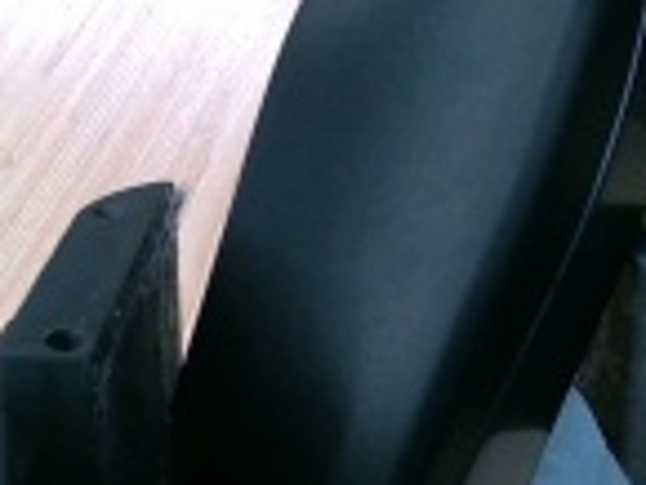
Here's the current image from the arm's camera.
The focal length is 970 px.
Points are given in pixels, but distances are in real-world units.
Euclidean point 514,153–point 590,215: 8 millimeters
Euclidean point 91,273–point 64,438: 17 millimeters
Euclidean point 532,15–point 175,135: 216 millimeters
estimated depth of point 64,438: 75 millimeters
